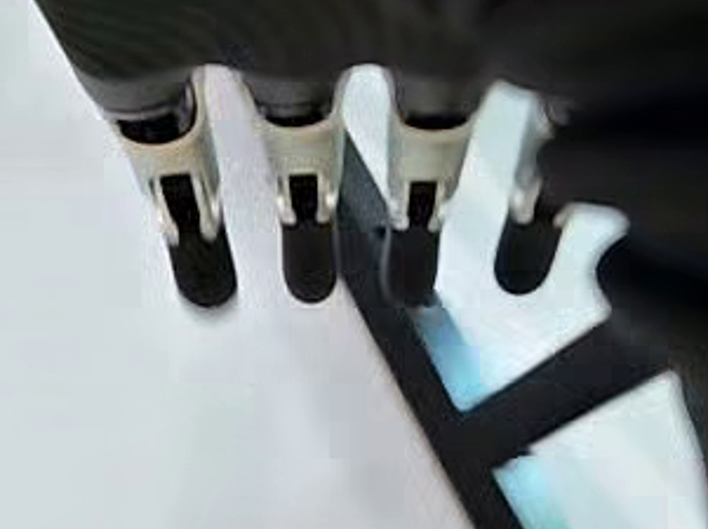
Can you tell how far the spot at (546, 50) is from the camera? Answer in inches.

2.4 in.

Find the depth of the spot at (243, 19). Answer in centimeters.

8.4 cm.

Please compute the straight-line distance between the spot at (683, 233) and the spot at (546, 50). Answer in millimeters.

18 mm.

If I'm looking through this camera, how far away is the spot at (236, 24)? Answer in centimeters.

8.5 cm.

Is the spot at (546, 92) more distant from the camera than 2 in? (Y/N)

Y.

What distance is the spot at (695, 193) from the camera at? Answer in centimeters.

5.4 cm.

